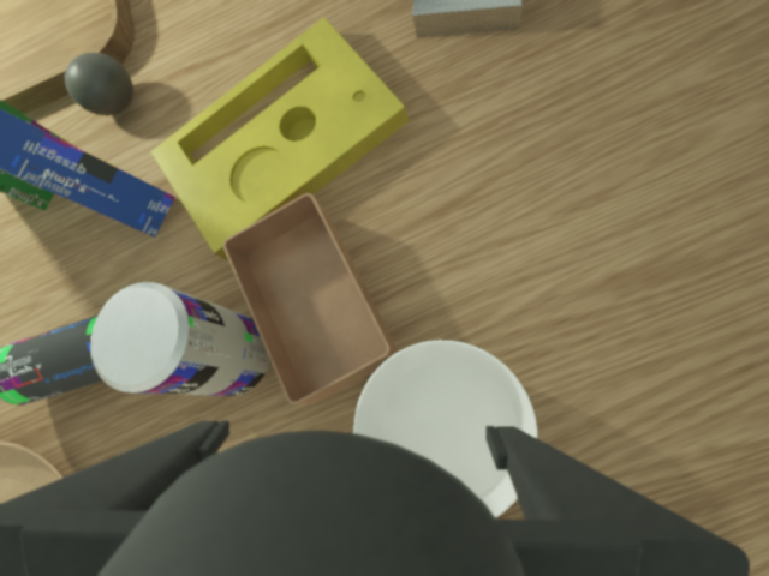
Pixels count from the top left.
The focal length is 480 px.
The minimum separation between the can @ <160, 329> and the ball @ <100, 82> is 0.237 m.
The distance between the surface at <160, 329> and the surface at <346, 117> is 0.232 m.
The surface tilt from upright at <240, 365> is 0 degrees.
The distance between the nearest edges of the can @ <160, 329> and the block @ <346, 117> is 0.051 m.
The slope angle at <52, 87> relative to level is 90 degrees.
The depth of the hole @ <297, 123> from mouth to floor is 0.020 m.
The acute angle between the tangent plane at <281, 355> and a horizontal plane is 89 degrees.
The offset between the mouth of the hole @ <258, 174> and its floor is 0.005 m.
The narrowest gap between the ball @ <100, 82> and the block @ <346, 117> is 0.067 m.
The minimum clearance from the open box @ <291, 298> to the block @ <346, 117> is 0.007 m.
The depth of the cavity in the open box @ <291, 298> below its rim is 0.036 m.
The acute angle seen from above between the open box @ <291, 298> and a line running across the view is 63 degrees.
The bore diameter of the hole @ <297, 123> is 0.034 m.
